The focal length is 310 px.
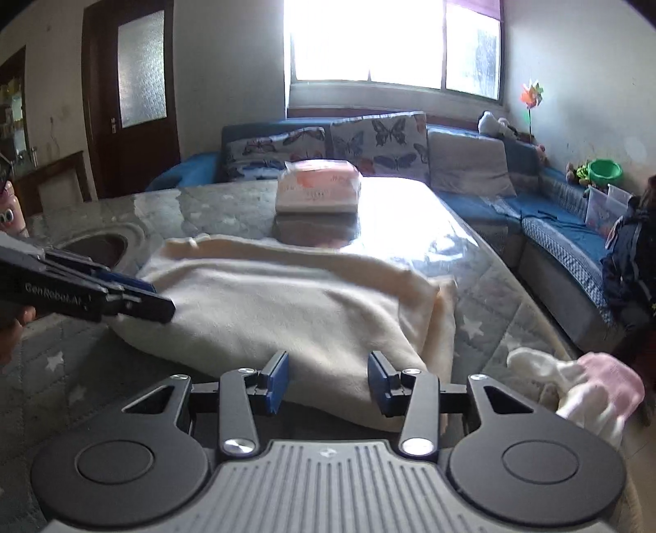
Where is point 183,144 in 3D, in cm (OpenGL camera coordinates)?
(-102.3, 99.5, -182.1)

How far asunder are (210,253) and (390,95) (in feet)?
8.46

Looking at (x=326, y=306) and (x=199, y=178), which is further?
(x=199, y=178)

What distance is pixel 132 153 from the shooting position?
1.96 m

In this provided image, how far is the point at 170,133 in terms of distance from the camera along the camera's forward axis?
6.231ft

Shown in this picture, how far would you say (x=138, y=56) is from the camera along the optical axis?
1592 millimetres

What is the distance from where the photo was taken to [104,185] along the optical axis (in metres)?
1.96

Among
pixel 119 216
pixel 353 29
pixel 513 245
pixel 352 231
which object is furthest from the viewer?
pixel 353 29

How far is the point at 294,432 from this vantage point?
160 mm

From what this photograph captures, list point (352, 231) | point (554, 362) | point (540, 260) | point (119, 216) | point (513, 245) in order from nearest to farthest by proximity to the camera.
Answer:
point (554, 362) → point (352, 231) → point (119, 216) → point (540, 260) → point (513, 245)

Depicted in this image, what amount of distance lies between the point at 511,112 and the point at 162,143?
121.43 inches

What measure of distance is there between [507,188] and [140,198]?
6.537 ft

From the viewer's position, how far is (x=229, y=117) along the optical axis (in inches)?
69.26

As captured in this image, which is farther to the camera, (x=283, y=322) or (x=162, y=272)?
(x=162, y=272)

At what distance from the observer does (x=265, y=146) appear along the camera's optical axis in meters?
1.68

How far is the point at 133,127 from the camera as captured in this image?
186.3 centimetres

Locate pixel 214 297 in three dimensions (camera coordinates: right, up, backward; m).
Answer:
(-0.087, -0.010, -0.224)

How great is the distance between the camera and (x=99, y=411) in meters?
0.15

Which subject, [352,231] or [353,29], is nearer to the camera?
[352,231]

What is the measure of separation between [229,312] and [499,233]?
155.7 centimetres

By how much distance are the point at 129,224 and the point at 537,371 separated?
58.5 centimetres

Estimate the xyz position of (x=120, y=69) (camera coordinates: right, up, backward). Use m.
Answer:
(-1.737, 1.800, -1.610)

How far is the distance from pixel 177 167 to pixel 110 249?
1256mm
